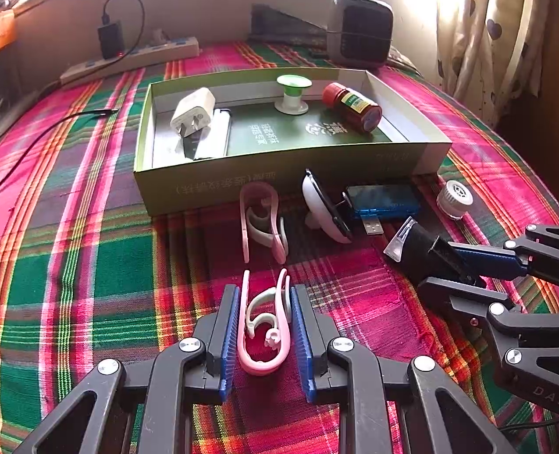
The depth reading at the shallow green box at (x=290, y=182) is 17 centimetres.
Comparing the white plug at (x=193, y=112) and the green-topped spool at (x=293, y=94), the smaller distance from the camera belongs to the white plug.
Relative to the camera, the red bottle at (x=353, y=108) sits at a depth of 22 centimetres.
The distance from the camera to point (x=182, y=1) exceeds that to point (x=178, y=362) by 30 centimetres.
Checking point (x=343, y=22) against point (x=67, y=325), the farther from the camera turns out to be point (x=343, y=22).
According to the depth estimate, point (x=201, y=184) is 15 centimetres from the camera.
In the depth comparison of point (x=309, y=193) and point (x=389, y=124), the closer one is point (x=309, y=193).
